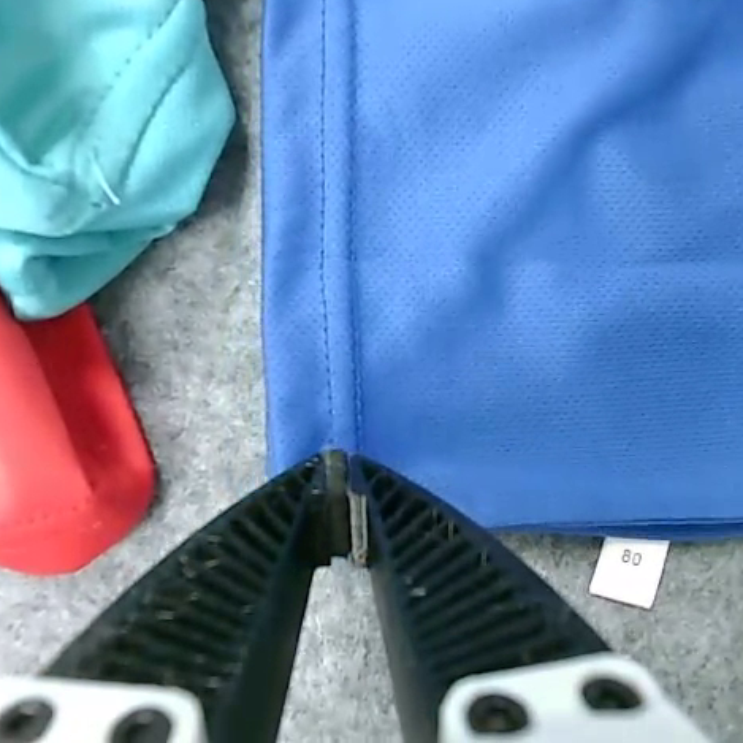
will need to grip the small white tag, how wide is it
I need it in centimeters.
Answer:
1.4 centimeters.
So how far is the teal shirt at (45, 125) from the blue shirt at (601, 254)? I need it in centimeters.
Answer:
10.6 centimeters.
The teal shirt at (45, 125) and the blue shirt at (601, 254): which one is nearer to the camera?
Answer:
The teal shirt.
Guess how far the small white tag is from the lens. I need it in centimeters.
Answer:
15.2 centimeters.
